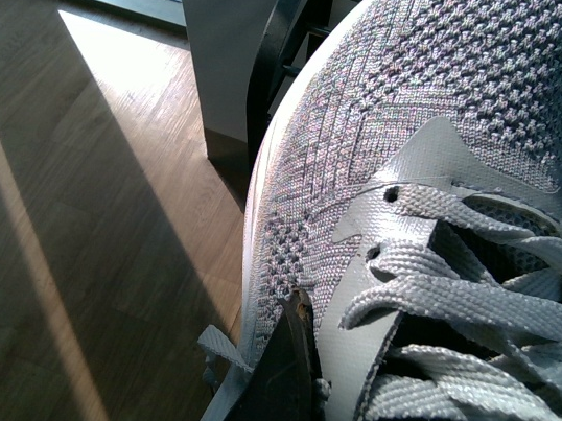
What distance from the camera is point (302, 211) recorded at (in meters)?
0.108

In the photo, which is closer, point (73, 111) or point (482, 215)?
point (482, 215)

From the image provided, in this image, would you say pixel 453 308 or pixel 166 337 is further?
pixel 166 337

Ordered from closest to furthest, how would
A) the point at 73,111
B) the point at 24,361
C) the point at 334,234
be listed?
the point at 334,234
the point at 24,361
the point at 73,111

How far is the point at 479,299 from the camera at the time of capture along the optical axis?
0.073 metres

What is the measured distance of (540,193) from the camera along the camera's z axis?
9.8 centimetres

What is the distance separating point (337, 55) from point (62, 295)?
719 mm

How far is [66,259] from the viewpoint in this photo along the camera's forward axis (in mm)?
722

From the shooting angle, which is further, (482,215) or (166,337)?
(166,337)

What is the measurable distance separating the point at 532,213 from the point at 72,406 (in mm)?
720

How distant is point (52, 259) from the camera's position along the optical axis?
722mm

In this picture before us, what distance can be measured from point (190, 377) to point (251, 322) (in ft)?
1.986

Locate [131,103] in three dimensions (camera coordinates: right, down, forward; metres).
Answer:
(-0.314, -0.223, 0.865)

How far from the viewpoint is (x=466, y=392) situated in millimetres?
65

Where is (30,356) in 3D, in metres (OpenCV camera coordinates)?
(-0.402, 0.235, 0.656)

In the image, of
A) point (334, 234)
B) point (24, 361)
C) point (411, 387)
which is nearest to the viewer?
point (411, 387)

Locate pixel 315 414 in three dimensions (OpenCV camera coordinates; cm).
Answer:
(0.6, 3.3, 6.8)

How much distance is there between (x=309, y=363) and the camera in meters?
0.071

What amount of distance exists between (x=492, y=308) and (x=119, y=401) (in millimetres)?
687

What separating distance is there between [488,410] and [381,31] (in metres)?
0.098

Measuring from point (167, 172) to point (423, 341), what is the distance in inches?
30.47

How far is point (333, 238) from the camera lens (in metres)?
0.096

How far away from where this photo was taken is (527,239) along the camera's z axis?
86 millimetres
